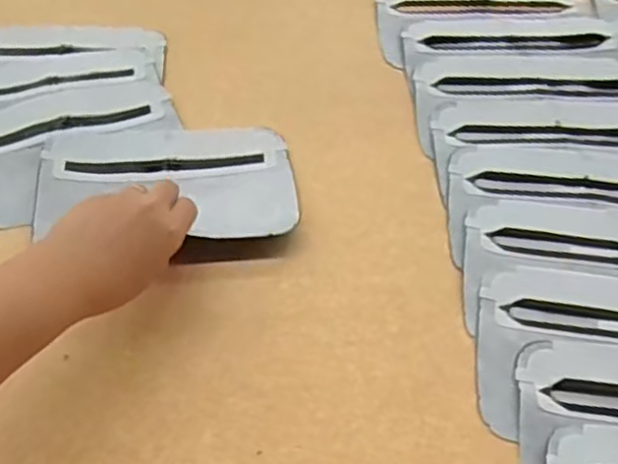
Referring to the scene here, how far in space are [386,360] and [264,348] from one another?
0.255ft

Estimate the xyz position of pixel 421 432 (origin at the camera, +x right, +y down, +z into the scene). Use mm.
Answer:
(65, 119, 405)

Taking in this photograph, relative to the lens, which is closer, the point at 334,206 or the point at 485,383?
the point at 485,383

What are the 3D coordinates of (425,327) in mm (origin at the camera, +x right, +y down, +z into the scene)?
(75, 64, 454)

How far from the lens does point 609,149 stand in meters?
0.561

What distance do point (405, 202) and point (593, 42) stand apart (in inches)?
10.13

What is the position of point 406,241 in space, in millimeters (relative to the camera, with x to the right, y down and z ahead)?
(68, 8, 499)

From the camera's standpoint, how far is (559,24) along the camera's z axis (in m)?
0.658

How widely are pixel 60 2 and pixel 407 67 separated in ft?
1.132

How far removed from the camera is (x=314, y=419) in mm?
402

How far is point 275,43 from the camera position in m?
0.639

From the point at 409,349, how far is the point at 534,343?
0.077m

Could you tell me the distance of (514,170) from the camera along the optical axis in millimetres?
548

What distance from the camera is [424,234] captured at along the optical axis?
0.503 metres

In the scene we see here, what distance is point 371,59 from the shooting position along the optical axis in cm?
62.5

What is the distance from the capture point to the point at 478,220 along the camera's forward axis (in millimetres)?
511

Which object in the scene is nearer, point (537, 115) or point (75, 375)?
point (75, 375)

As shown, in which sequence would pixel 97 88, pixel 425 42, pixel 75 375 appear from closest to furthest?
pixel 75 375 < pixel 97 88 < pixel 425 42

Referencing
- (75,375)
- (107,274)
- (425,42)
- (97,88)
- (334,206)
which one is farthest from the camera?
(425,42)

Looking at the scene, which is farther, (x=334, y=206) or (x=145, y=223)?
(x=334, y=206)

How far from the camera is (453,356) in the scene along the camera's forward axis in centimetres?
44.1

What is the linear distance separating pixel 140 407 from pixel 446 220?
0.847 feet

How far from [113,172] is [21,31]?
0.221 metres
